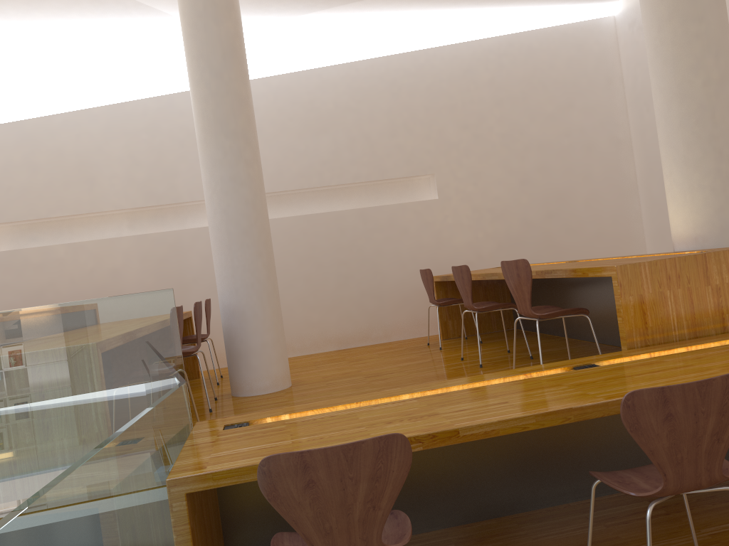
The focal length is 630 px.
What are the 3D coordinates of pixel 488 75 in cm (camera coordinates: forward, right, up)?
(660, 129, 206)

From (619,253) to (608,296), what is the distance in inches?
107

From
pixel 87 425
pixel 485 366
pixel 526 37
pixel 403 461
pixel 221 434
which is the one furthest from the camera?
pixel 526 37

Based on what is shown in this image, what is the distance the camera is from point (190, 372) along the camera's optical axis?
557 centimetres

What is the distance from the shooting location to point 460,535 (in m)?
2.55

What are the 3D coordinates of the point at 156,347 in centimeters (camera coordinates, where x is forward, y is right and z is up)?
(250, -82, -29)

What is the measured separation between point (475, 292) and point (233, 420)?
3.89 m

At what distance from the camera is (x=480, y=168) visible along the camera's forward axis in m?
6.57

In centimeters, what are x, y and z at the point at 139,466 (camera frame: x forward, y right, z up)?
(179, -64, -55)

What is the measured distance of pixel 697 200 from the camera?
346 centimetres

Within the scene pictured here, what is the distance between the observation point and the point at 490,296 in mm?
6014

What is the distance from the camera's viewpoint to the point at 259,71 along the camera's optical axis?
636cm

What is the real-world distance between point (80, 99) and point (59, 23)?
74 cm

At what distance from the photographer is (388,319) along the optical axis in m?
6.38

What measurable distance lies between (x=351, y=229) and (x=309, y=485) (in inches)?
193

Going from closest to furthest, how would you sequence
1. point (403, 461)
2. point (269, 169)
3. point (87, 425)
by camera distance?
point (403, 461) → point (87, 425) → point (269, 169)

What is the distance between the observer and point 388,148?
21.1 feet

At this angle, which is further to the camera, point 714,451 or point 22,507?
point 714,451

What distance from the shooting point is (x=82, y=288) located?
19.5 feet

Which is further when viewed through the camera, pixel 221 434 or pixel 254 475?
pixel 221 434

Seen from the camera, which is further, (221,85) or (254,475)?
(221,85)

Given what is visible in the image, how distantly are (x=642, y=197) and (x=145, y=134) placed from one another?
16.9 feet

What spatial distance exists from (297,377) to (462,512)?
239cm
